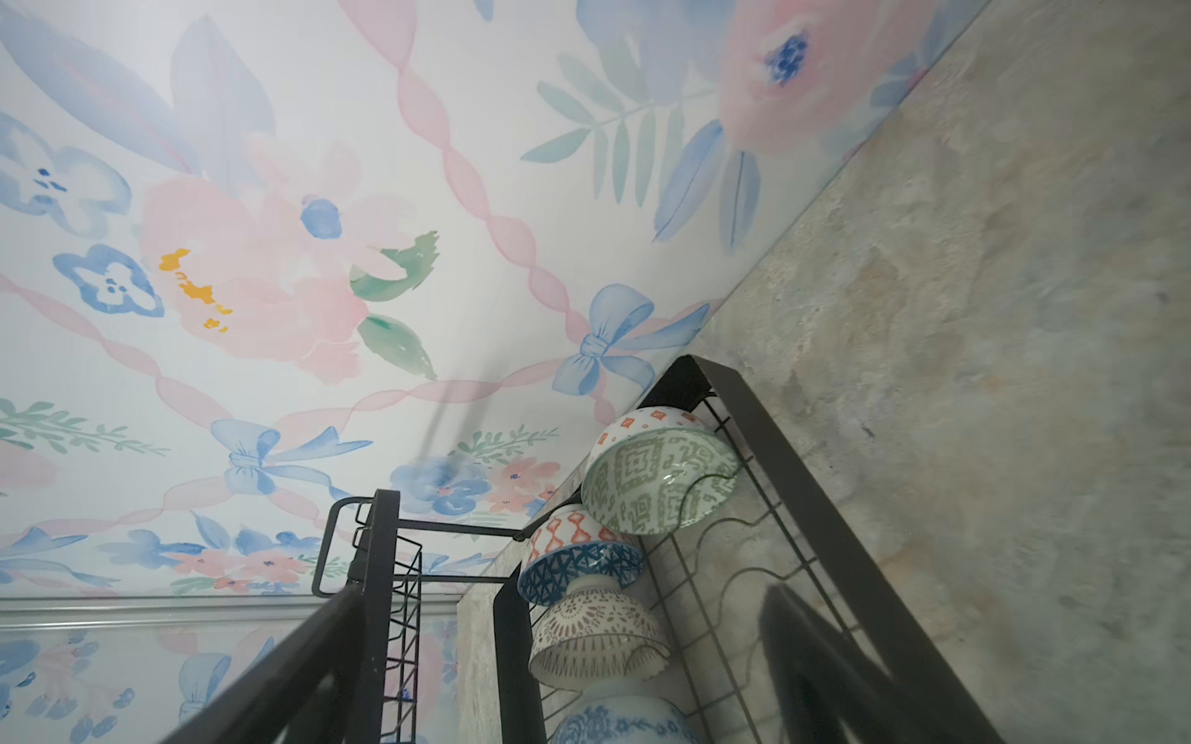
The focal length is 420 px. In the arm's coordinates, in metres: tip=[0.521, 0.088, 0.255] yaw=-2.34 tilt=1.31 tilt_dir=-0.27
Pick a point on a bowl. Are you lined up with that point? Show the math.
Bowl: at (577, 549)
Going straight down, the gripper lands at: (995, 625)
Offset right in the image ≈ -0.222 m
Offset up in the image ≈ 0.058 m
Image right, in the arm's axes = (cos(yaw), sin(yaw)) = (cos(-2.34), sin(-2.34)) = (-0.696, -0.718)
Image up, in the arm's axes = (-sin(yaw), cos(yaw)) = (0.718, -0.696)
Move = offset right × image right + offset up × image up = -0.222 × (-0.696, -0.718) + 0.058 × (0.718, -0.696) = (0.196, 0.119) m
Goal = tip + move = (0.521, 0.088) + (0.196, 0.119) = (0.717, 0.207) m
Length of the move = √(0.196² + 0.119²) = 0.229 m
Lined up (within 0.02 m)? 0.229 ≥ 0.02, so no
